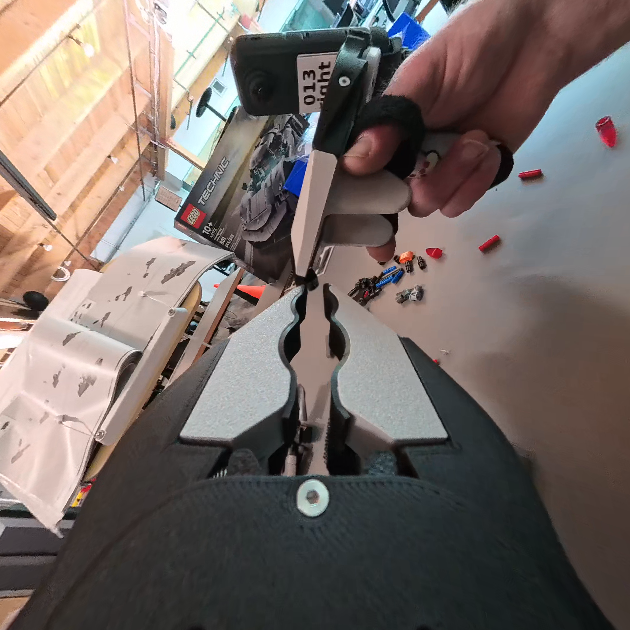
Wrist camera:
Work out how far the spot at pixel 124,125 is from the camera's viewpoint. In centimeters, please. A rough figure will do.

roughly 488 cm

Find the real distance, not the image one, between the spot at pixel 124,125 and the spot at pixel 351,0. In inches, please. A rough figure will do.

roughly 173 in

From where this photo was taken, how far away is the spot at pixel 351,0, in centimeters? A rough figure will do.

roughly 289 cm

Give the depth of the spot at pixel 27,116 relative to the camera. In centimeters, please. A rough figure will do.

roughly 328 cm

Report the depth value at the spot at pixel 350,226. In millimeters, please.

roughly 179 mm

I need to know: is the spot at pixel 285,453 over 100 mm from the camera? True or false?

true

